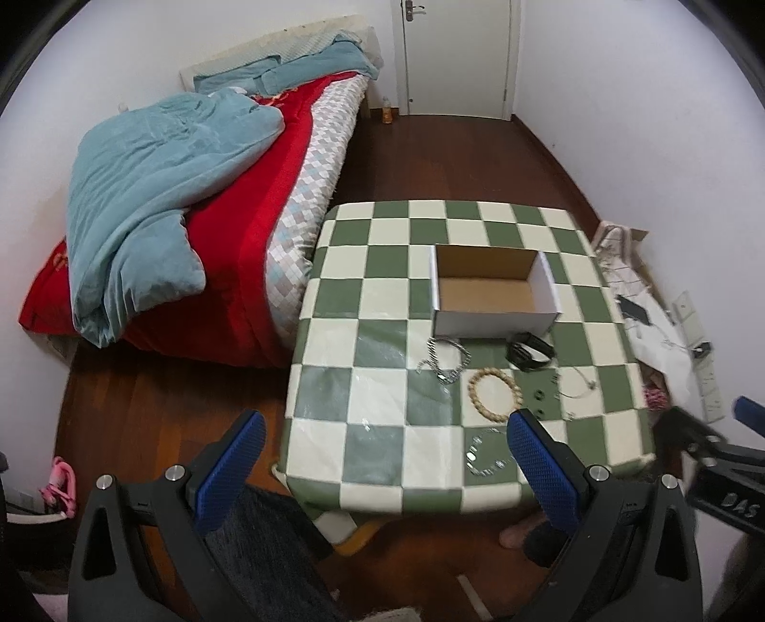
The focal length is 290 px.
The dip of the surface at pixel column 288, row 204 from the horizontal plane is 34°.
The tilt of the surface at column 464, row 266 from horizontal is 86°.
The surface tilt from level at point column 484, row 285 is 3°.
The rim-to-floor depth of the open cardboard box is 69 mm.
